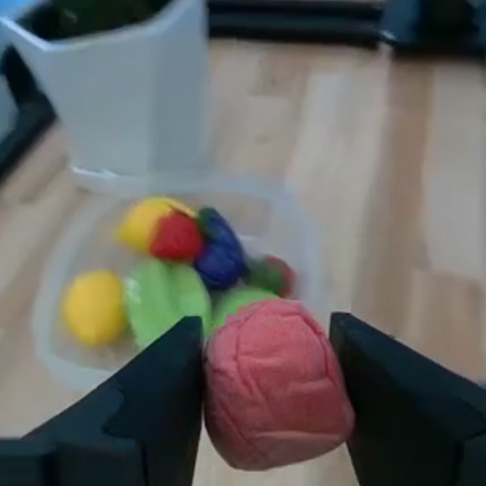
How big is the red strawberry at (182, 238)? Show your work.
Physical size: about 3.1 cm
Edge pixels: (156, 230), (201, 245)
Size in the image = sqrt((201 - 156)^2 + (245 - 230)^2) = 47 px
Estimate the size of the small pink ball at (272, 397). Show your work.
Physical size: about 2.8 cm
Edge pixels: (246, 307), (292, 462)
Size in the image = sqrt((292 - 246)^2 + (462 - 307)^2) = 162 px
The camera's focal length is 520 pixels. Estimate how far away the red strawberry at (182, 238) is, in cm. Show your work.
Depth = focal length * physical size / size in the image = 520 * 3.1 / 47 = 34.3 cm
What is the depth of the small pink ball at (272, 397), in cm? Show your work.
Depth = focal length * physical size / size in the image = 520 * 2.8 / 162 = 9.0 cm
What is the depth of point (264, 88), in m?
0.530
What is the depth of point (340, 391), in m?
0.089
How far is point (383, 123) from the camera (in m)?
0.472
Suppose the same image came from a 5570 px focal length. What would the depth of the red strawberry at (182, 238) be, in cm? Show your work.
Depth = focal length * physical size / size in the image = 5570 * 3.1 / 47 = 367.4 cm
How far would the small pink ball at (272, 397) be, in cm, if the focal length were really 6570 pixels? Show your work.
Depth = focal length * physical size / size in the image = 6570 * 2.8 / 162 = 113.6 cm
